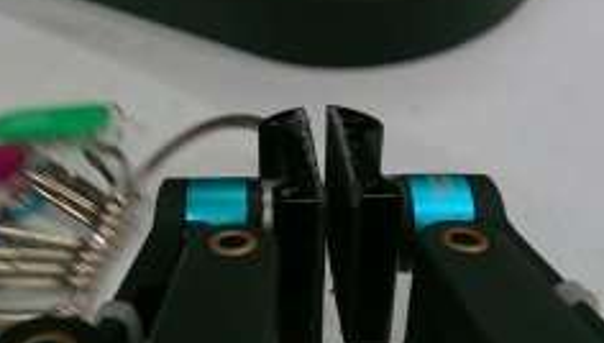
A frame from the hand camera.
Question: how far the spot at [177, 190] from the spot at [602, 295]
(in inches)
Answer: Around 4.4 inches, point to point.

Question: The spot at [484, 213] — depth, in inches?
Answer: The depth is 3.4 inches.

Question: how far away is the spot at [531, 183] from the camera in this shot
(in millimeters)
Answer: Close to 165 millimeters.

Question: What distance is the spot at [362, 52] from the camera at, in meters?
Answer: Maybe 0.196 meters.

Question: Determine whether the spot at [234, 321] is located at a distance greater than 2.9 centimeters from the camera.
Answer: yes

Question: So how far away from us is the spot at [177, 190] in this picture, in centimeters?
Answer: About 9.3 centimeters.

